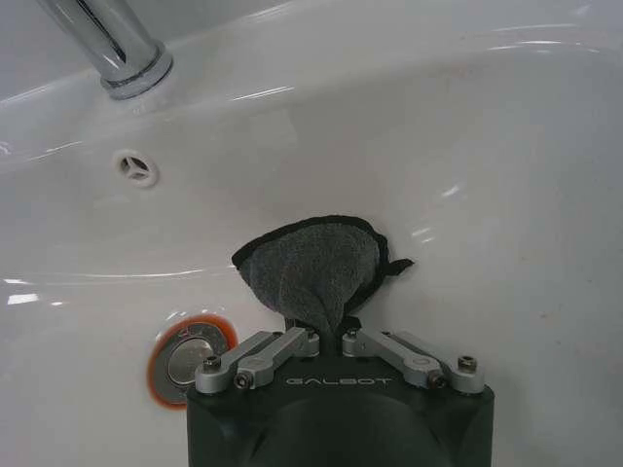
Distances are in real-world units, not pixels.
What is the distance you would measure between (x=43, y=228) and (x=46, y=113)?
0.081 meters

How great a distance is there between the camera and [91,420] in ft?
0.896

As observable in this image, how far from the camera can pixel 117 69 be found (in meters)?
0.231

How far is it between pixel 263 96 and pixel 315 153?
0.040 metres

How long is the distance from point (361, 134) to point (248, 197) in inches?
3.23

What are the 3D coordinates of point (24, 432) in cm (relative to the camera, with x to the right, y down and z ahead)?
(-21.0, 14.8, 28.1)

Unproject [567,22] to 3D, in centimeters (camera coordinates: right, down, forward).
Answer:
(9.9, -8.0, 14.4)

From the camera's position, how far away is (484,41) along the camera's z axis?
0.160 metres

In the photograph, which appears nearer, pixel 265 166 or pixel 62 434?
pixel 265 166

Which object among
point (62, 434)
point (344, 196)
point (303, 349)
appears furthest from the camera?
point (62, 434)

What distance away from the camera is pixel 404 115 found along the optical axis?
18.6 cm

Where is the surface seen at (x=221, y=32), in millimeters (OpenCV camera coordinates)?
(-53, -126, 237)

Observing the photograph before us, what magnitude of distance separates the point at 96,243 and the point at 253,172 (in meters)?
0.141

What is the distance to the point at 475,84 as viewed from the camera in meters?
0.167

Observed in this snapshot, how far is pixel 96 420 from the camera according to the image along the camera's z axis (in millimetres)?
272

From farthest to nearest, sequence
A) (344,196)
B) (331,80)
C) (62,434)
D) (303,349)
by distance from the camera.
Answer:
(62,434)
(344,196)
(331,80)
(303,349)

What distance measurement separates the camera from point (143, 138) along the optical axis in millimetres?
223

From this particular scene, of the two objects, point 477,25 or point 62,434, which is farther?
point 62,434

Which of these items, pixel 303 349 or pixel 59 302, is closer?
pixel 303 349

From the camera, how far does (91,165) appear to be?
9.33 inches

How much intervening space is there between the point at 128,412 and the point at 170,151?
0.612 feet

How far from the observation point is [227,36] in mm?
234

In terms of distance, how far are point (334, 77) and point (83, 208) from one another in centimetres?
18.9
